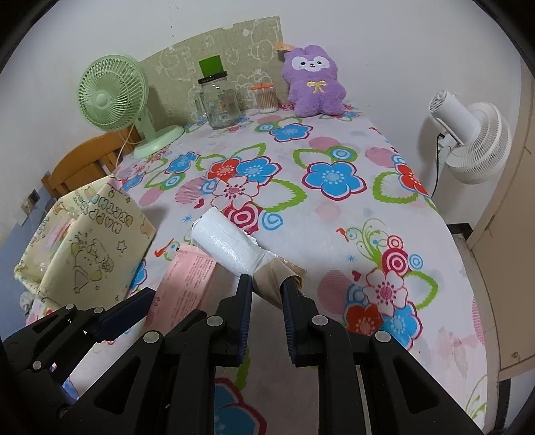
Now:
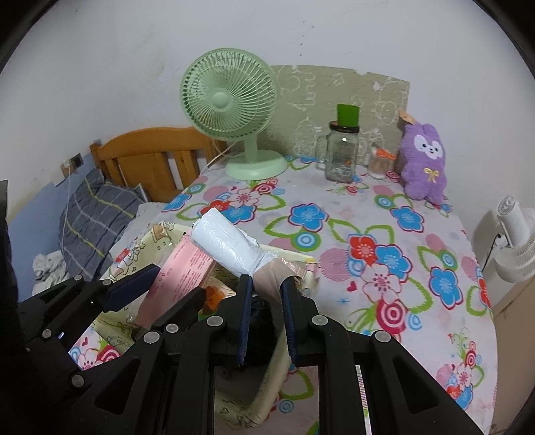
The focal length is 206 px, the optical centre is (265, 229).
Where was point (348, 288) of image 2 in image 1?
[195, 206]
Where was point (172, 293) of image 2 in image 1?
moved
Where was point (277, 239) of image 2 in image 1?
[151, 188]
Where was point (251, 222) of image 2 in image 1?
[138, 184]
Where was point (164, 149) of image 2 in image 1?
[95, 158]
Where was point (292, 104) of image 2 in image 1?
[177, 79]
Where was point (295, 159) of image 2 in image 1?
[193, 125]
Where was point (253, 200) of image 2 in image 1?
[145, 168]
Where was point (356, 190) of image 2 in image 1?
[238, 128]
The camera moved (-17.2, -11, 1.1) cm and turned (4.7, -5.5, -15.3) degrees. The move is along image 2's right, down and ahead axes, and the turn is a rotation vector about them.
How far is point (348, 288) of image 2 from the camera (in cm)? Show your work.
Match in image 1: (195, 206)
Lens distortion: too large to triangulate
Depth ≈ 25.8 cm
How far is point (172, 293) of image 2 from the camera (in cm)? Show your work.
Match in image 1: it moved, so can't triangulate
Depth ≈ 13.6 cm
